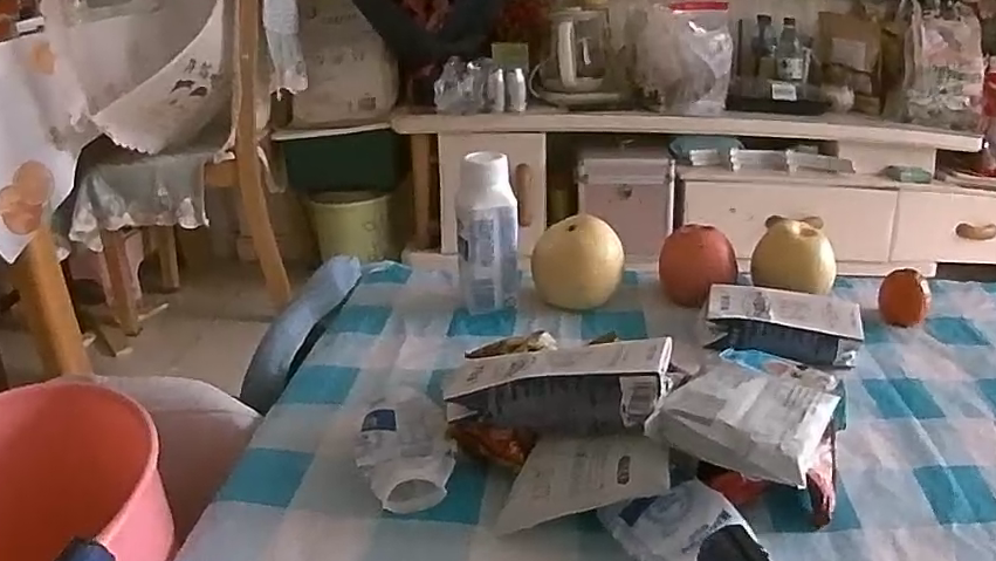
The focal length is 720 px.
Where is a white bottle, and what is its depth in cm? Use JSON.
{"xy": [486, 228], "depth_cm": 58.5}
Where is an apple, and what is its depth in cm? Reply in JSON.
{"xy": [698, 264], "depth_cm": 57.4}
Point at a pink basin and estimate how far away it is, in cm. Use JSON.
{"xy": [6, 512], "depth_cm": 44.3}
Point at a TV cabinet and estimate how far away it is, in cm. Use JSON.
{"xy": [708, 172], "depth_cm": 146.3}
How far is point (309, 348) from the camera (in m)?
0.61
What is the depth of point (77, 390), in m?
0.44
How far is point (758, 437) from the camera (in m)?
0.32
